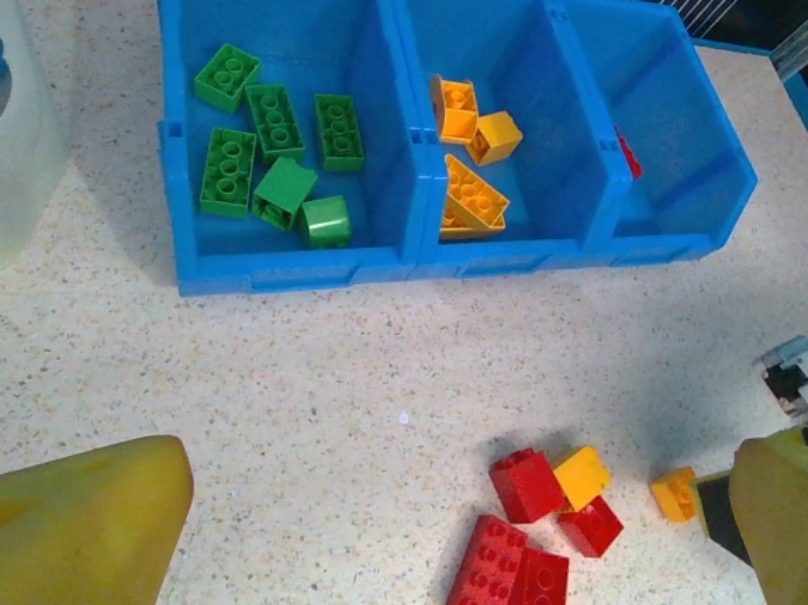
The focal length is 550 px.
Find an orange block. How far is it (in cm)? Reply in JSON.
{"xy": [455, 106], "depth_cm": 47.9}
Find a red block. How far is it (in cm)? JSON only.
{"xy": [524, 479], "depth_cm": 37.3}
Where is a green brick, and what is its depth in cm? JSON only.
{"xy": [232, 69], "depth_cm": 44.3}
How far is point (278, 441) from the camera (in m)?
0.357
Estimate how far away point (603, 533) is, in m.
0.383
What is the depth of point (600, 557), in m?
0.375
